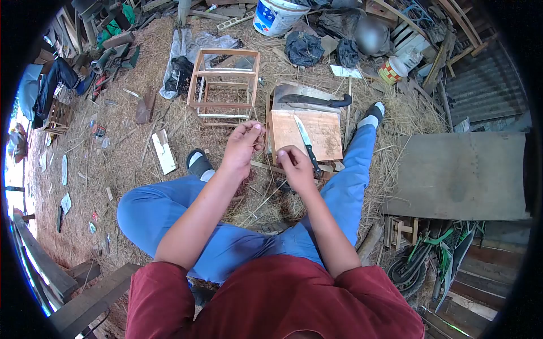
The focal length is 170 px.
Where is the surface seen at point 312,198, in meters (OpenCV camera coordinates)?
(0.096, 0.062, 0.405)

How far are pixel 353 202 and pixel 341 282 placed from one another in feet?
1.01

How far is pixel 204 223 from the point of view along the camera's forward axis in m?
0.31

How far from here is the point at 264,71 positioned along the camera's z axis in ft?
2.76

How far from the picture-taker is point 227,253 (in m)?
0.39

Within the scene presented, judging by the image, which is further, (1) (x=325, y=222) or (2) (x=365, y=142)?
(2) (x=365, y=142)

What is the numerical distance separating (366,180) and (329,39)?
0.98 m

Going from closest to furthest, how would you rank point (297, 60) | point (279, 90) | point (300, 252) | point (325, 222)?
point (325, 222)
point (300, 252)
point (279, 90)
point (297, 60)

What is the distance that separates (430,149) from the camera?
734 millimetres

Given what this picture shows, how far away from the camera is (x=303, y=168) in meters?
0.41

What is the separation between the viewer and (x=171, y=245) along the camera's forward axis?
27.0 centimetres

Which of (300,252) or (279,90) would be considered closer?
(300,252)

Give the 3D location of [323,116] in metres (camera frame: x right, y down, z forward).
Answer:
(0.201, -0.220, 0.643)

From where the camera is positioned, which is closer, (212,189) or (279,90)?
(212,189)

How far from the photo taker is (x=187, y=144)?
77.6 centimetres

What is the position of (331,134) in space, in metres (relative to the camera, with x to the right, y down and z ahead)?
(0.233, -0.150, 0.650)

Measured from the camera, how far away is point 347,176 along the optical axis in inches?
24.21

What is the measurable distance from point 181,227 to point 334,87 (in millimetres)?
1021

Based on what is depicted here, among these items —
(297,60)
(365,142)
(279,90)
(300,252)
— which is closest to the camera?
(300,252)

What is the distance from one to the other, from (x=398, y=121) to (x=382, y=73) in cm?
40.8

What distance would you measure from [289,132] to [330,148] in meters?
0.18

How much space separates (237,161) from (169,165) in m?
0.56

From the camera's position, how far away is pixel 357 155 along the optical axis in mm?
696
